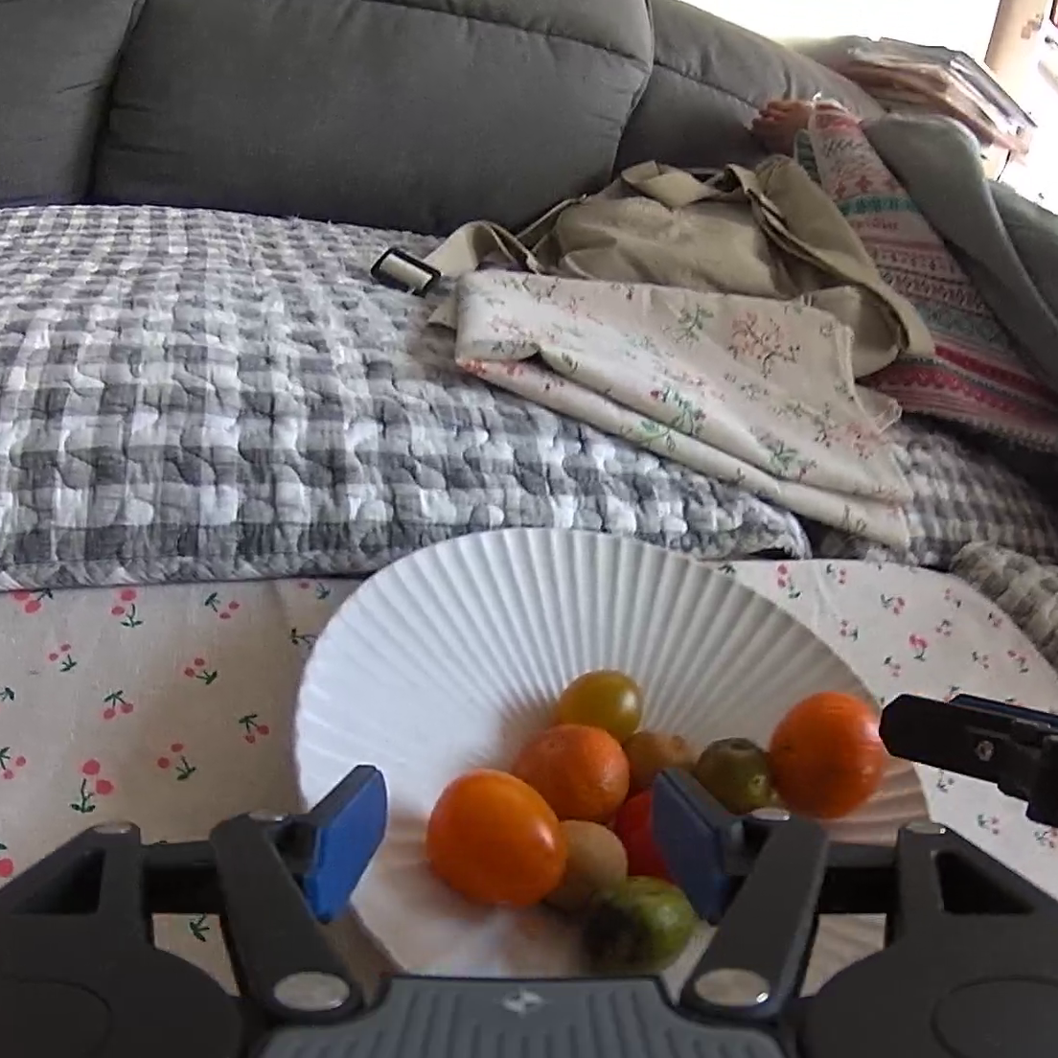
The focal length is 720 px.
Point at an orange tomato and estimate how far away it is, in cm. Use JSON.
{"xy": [494, 845], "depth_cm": 17.2}
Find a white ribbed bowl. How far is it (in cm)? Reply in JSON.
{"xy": [452, 650], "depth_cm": 24.4}
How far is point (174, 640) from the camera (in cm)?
24.3
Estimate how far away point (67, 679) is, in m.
0.216
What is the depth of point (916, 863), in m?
0.079
